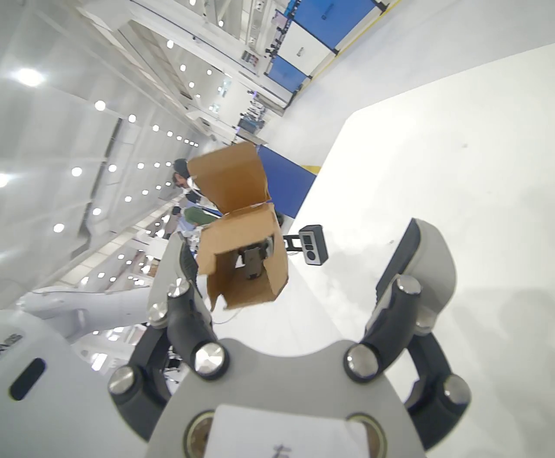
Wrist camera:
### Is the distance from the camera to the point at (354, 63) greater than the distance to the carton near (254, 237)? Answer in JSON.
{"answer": true}

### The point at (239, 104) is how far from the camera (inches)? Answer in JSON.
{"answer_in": 230.7}

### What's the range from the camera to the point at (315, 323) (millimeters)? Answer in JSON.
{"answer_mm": 483}

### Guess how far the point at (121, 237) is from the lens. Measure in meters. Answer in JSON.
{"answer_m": 5.579}

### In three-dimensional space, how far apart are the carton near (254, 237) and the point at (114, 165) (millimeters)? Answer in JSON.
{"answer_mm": 6538}

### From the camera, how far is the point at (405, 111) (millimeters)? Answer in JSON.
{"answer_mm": 526}

